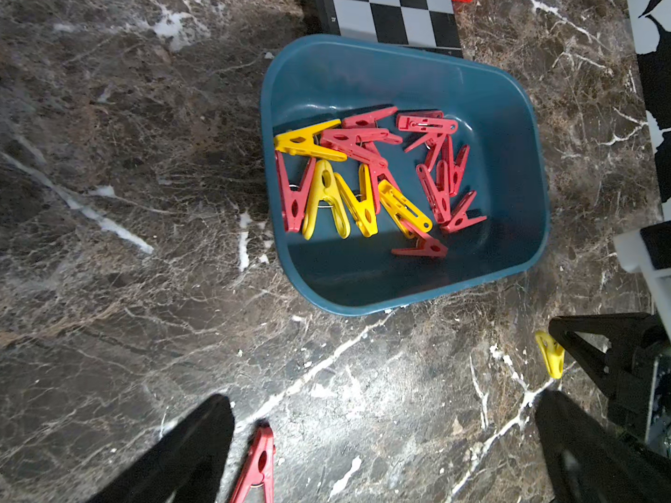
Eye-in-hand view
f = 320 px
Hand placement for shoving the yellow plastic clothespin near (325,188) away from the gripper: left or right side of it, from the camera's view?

Right

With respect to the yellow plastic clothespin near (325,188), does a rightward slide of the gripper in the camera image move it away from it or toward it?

Away from it

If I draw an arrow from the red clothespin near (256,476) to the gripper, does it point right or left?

Right

